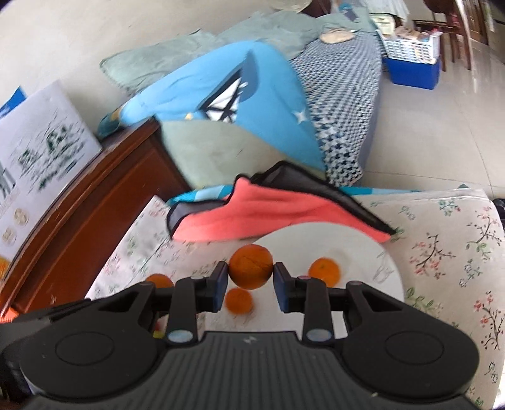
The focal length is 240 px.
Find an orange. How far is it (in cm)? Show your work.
Pixel: (251, 265)
Opposite edges: (240, 287), (260, 246)
Size in the image = √((260 - 240)² + (287 - 246)²) = 46 px
Actual size ≈ 2.8 cm
Distance = focal length · actual size / size in the image = 240 · 2.8 / 46 = 14.6 cm
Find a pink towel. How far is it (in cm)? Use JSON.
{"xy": [255, 211], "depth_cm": 32.6}
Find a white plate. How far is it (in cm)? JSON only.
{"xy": [362, 259], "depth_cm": 22.4}
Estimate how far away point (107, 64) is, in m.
0.582
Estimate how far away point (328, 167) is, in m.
0.398
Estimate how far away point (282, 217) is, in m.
0.312
